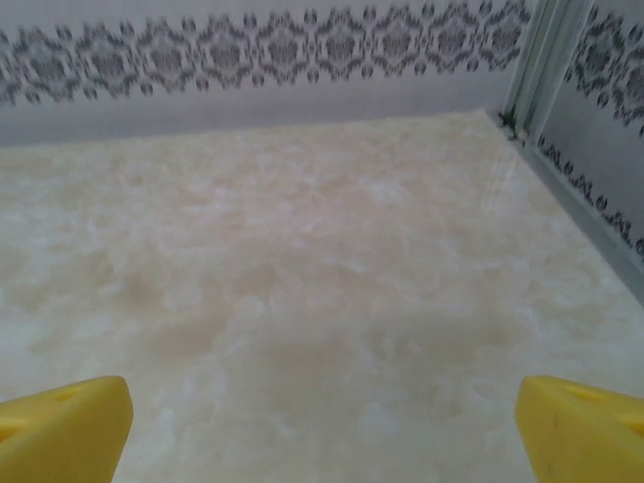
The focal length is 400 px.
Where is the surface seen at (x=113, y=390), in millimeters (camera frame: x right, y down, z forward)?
(-46, 32, 87)

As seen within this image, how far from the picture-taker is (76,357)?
9.11 inches

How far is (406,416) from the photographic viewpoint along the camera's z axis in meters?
0.209

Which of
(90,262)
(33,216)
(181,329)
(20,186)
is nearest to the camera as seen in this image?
(181,329)

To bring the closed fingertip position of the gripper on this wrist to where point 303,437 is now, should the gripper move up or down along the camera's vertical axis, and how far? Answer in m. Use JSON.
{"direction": "down", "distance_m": 0.063}

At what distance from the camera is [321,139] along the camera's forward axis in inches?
15.48

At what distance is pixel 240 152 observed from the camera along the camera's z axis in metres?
0.376

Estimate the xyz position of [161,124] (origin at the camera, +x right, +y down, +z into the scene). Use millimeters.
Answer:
(-175, -132, 428)

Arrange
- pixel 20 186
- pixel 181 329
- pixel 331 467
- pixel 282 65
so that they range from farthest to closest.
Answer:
pixel 282 65 → pixel 20 186 → pixel 181 329 → pixel 331 467

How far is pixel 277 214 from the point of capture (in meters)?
0.316

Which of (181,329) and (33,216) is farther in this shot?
(33,216)

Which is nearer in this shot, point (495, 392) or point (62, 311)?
point (495, 392)

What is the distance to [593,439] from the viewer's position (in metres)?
0.068

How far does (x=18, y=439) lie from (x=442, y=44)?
0.434 m

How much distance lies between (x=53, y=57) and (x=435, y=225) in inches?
15.32

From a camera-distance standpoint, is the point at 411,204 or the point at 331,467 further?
the point at 411,204

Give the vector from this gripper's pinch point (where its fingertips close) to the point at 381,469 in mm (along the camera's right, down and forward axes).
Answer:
(28, 74, 98)

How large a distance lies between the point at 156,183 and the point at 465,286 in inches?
10.42

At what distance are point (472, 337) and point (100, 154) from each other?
36.0 cm

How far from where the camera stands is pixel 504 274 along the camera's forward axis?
27.5 centimetres

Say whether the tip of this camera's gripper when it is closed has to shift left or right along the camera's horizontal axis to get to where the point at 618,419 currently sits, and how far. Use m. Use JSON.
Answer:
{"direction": "right", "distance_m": 0.051}

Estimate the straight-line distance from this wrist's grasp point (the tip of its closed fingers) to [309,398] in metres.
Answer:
0.131

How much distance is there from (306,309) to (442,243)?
11.6cm

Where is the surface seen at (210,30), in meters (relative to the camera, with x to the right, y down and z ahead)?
(-0.105, -0.202, 0.368)

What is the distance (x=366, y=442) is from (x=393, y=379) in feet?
0.123

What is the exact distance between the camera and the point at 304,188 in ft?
1.114

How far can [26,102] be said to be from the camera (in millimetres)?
403
